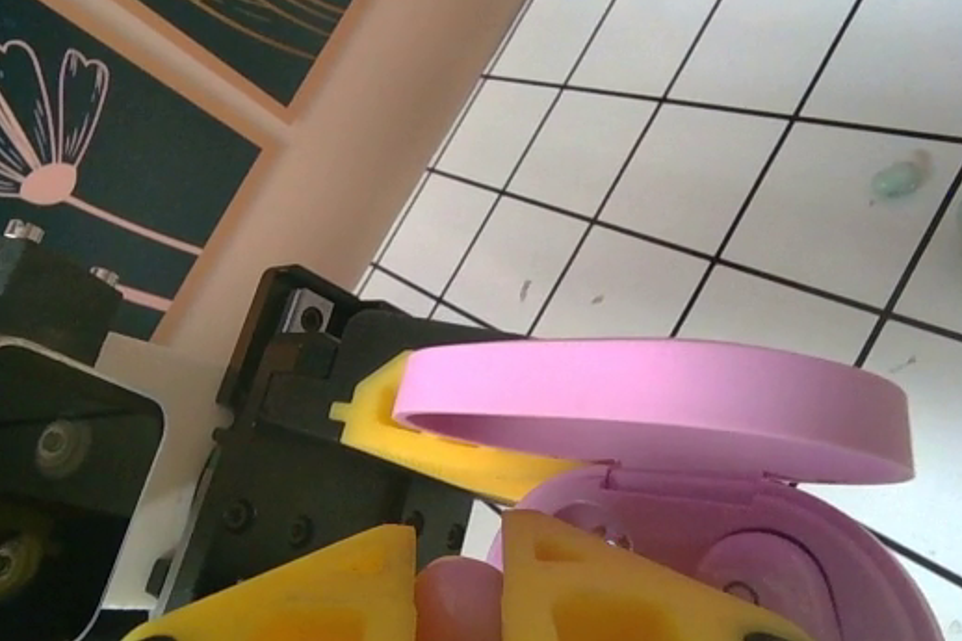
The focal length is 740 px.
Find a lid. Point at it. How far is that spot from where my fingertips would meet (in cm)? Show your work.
Where the fingertips would meet: pixel (457, 559), depth ≈ 9.3 cm
Lid: pixel (678, 405), depth ≈ 6.6 cm
Forward = object depth - fingertip depth = 6.6 - 9.3 = -2.7 cm
Right of the fingertips ≈ 1.9 cm
Down from the fingertips ≈ -2.4 cm
Straight-line distance = sqrt(forward^2 + right^2 + down^2) = sqrt((-2.7)^2 + 1.9^2 + (-2.4)^2) = 4.1 cm
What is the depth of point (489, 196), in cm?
59.9
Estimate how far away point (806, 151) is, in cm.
42.9
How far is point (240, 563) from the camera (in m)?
0.142
